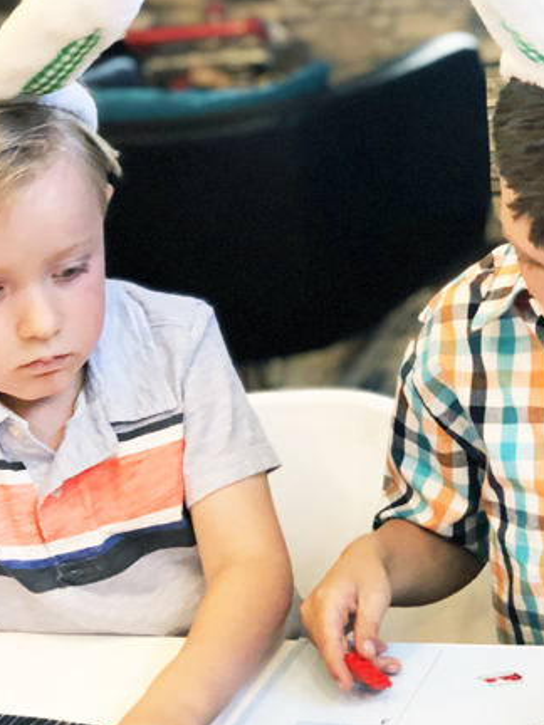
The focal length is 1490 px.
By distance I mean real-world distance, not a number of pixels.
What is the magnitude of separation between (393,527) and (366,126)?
1974mm

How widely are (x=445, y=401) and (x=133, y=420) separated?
9.5 inches

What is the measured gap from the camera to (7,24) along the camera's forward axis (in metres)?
0.97

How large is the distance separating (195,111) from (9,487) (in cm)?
196

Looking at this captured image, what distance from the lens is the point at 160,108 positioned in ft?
11.0

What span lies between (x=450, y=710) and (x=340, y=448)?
1.54 feet

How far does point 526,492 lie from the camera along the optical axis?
108 cm

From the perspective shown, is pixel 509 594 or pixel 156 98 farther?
pixel 156 98

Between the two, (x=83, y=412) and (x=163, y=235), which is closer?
(x=83, y=412)

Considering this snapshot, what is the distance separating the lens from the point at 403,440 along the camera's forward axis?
45.3 inches

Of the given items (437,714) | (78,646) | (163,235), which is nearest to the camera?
(437,714)

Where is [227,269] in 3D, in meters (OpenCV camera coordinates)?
(-0.09, -0.18, 2.94)

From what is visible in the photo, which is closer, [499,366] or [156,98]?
[499,366]

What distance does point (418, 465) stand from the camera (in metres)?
1.14

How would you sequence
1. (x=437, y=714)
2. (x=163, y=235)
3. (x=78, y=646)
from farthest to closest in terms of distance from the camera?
(x=163, y=235) > (x=78, y=646) > (x=437, y=714)

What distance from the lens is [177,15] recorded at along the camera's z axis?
16.1ft

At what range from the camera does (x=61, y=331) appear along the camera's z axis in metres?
1.03

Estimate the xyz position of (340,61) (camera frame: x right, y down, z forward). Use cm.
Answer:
(22, -94, 476)

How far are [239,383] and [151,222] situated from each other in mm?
1740

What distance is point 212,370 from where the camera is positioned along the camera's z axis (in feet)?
3.84

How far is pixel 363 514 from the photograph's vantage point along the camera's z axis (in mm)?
1314

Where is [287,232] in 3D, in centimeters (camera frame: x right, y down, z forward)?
(3, -25, 291)

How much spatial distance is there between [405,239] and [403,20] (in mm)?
1840
